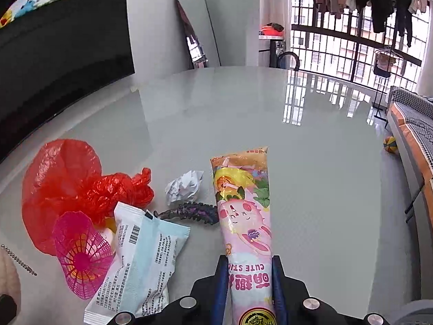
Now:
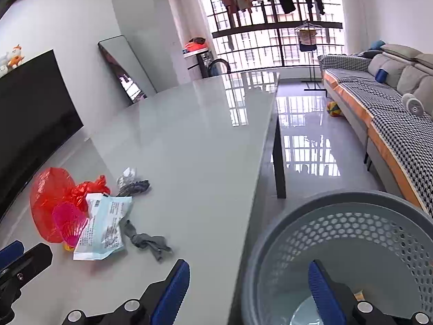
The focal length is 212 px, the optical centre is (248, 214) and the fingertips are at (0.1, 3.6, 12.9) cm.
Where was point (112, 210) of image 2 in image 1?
[159, 256]
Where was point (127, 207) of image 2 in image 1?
[181, 246]
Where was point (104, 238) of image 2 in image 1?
[141, 307]
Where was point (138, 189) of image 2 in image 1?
[202, 217]
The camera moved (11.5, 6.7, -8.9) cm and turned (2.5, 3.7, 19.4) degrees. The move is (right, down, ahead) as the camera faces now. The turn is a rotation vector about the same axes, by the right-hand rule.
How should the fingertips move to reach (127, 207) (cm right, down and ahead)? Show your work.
Match in image 1: (181, 246)
Lens distortion: large, but it has little effect on this depth
With the camera's turn undone = (181, 246) rotated by (-2.5, -3.7, -19.4) degrees = (182, 280)
Disparity in y = 280 − 207 = 73 px
Pixels from centre = 280 − 214 = 66 px
Depth = (focal length × move down − pixels from centre × move ahead) ÷ disparity = (212 × 6.7 − 66 × (-8.9)) ÷ 73 = (1420.4 − (-587.4)) ÷ 73 = 2007.8 ÷ 73 = 27.5 cm
Right of the camera ≈ -17.8 cm
Down from the camera ≈ -1.1 cm
From the fingertips = (right, down, depth) − fingertips = (-17.8, -1.1, 27.5) − (0.1, 3.6, 12.9) = (-17.9, -4.7, 14.6) cm
Would the fingertips close on that exact spot? no
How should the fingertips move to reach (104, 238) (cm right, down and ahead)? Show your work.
Match in image 1: (141, 307)
Lens distortion: too large to triangulate
Depth ≈ 21.0 cm
Right of the camera ≈ -17.3 cm
Down from the camera ≈ 2.9 cm
From the fingertips = (right, down, depth) − fingertips = (-17.3, 2.9, 21.0) − (0.1, 3.6, 12.9) = (-17.4, -0.7, 8.1) cm
Would the fingertips close on that exact spot? no
